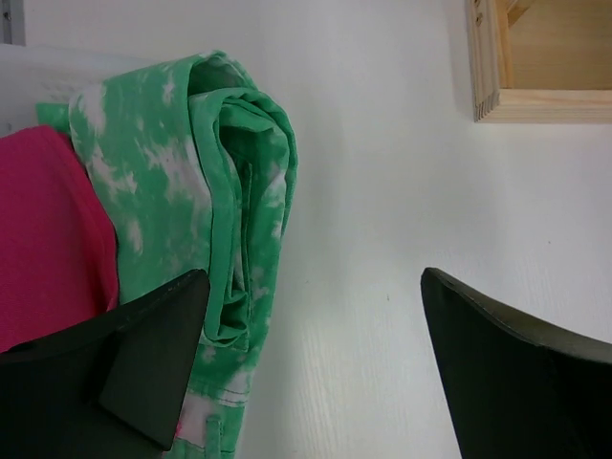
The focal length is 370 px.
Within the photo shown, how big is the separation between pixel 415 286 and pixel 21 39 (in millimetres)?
492

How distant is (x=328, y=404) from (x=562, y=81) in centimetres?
44.4

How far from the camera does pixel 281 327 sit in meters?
0.377

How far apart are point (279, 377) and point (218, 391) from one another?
135mm

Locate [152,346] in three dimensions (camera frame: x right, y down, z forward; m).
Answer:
(-0.043, 0.032, 0.100)

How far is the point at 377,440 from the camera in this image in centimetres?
37.0

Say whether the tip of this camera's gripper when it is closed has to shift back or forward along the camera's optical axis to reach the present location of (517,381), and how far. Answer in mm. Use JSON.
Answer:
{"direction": "back", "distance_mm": 71}

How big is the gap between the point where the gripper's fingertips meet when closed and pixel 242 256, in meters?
0.109

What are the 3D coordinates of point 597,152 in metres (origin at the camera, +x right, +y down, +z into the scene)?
(0.327, -0.089, 0.422)

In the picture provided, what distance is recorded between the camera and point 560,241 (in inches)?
16.00

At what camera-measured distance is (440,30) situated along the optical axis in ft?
1.404

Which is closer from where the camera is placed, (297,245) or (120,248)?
(120,248)

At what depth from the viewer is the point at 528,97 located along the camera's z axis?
370 millimetres

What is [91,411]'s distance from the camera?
0.074m

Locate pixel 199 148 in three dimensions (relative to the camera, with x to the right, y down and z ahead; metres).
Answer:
(-0.066, -0.048, 0.219)

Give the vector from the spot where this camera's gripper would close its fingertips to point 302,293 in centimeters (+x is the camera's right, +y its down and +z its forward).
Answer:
(-0.9, 4.5, 23.3)

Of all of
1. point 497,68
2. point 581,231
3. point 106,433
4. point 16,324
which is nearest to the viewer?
point 106,433

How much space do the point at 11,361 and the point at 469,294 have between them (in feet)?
0.354

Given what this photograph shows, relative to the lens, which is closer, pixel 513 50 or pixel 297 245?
pixel 297 245

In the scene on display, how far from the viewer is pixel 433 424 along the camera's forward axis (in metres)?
0.376

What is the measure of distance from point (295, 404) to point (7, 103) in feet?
1.230

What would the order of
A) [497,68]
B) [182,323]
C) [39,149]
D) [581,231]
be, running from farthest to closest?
[581,231]
[497,68]
[39,149]
[182,323]

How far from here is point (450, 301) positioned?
0.116 metres

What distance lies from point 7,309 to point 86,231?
8.1cm

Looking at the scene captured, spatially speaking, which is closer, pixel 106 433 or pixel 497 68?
pixel 106 433

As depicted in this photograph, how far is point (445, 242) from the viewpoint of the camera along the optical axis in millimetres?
398

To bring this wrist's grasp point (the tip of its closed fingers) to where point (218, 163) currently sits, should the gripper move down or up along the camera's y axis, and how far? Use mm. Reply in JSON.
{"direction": "up", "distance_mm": 58}
